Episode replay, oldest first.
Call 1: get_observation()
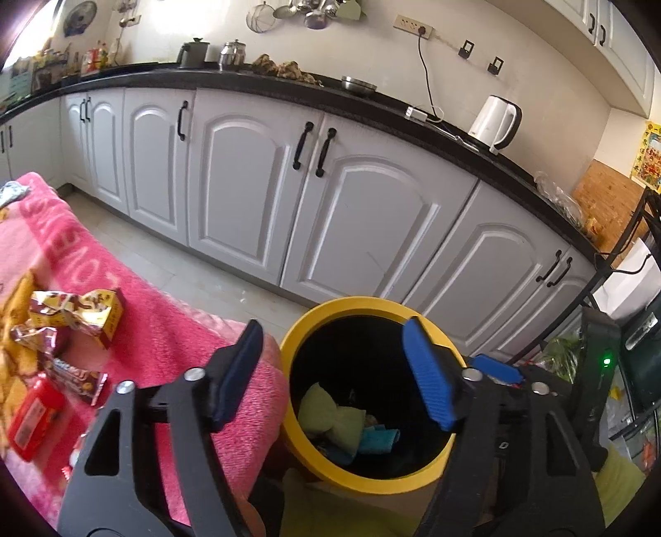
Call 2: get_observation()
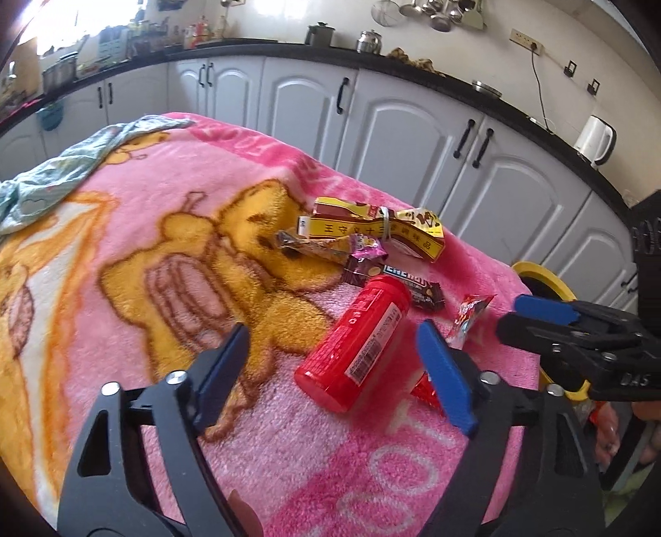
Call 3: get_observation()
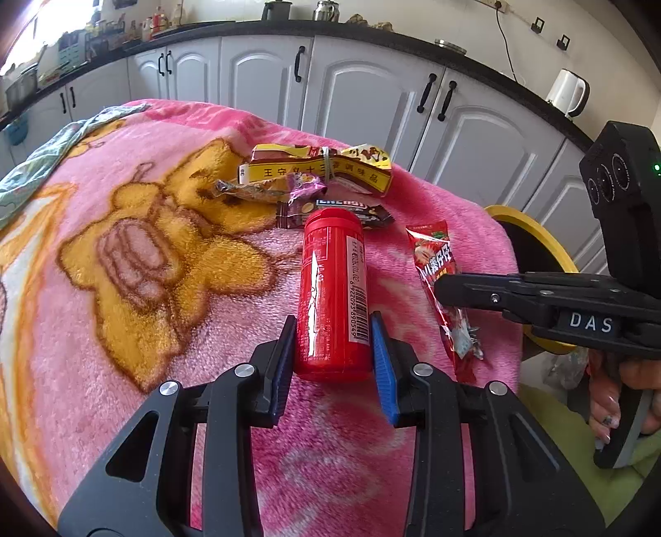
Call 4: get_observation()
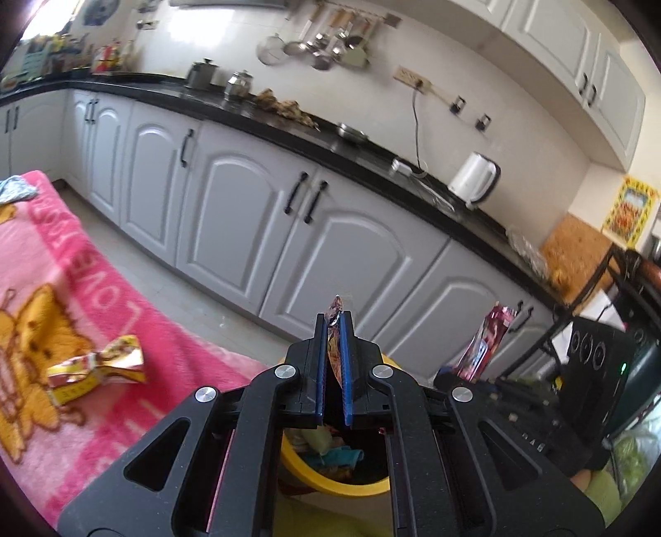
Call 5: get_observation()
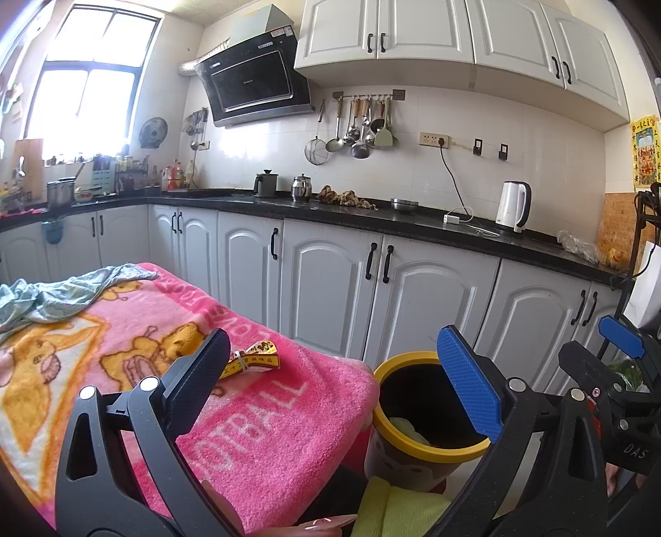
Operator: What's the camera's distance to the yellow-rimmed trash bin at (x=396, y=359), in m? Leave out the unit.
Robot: 0.475
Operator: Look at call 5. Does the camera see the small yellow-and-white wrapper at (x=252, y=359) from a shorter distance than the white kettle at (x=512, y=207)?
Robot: Yes.
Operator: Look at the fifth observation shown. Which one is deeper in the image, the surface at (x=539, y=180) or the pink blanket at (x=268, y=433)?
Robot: surface at (x=539, y=180)
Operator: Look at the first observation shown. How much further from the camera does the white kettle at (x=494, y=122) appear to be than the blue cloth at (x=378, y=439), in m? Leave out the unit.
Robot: 0.330
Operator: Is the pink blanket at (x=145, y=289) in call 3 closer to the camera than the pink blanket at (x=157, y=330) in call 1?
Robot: Yes.
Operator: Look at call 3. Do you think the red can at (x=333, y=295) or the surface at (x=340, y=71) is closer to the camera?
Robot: red can at (x=333, y=295)
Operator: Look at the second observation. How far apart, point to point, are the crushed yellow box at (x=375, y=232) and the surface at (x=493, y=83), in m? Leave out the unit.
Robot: 1.178
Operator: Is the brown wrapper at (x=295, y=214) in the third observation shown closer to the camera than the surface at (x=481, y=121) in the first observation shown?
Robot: Yes.
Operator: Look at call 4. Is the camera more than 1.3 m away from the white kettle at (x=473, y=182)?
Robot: No.
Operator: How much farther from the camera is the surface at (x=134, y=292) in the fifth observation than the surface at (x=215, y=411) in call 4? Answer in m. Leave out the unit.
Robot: 0.427
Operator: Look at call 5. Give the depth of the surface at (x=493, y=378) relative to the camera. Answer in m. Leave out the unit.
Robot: 0.069
